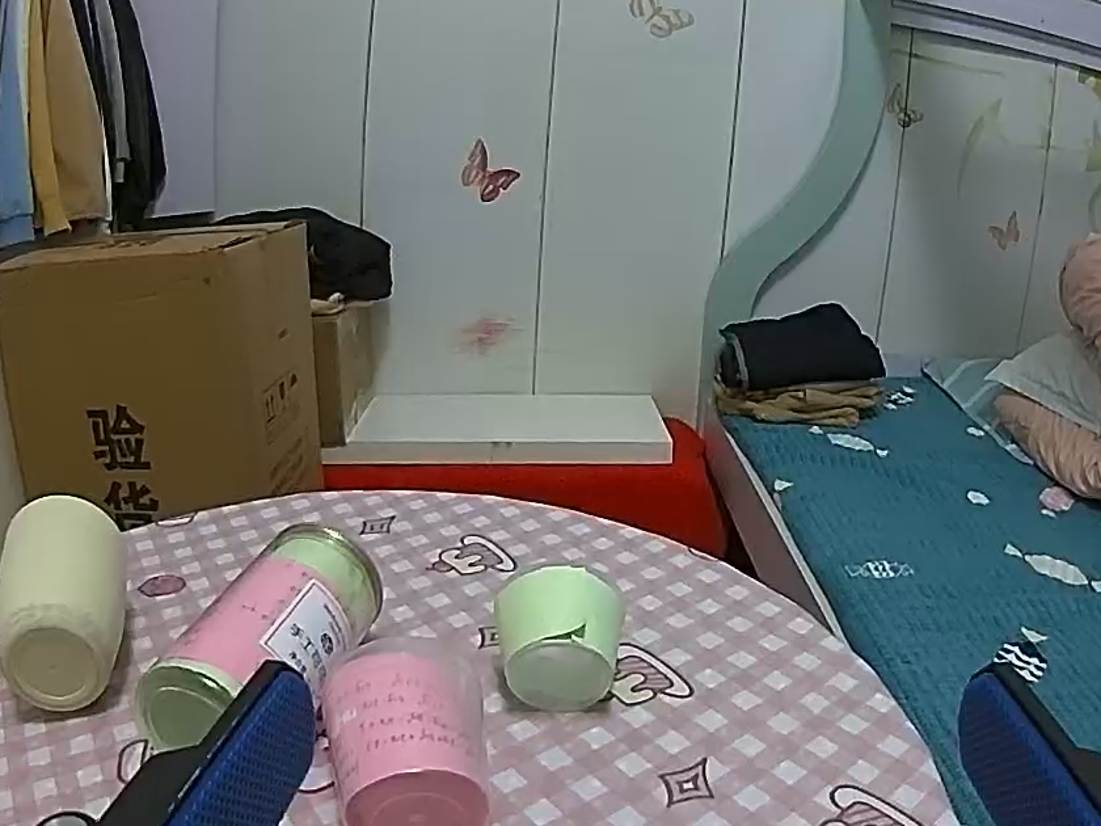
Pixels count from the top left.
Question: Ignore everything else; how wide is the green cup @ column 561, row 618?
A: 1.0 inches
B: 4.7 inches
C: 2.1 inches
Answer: C

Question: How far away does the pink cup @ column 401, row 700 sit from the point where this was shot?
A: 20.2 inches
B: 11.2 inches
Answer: B

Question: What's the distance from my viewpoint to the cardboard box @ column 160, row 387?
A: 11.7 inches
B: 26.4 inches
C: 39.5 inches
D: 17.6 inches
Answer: C

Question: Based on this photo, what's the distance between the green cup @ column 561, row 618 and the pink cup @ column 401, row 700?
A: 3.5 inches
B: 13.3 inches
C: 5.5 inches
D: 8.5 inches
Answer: A

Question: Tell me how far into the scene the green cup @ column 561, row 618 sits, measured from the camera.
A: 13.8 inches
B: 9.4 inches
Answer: A

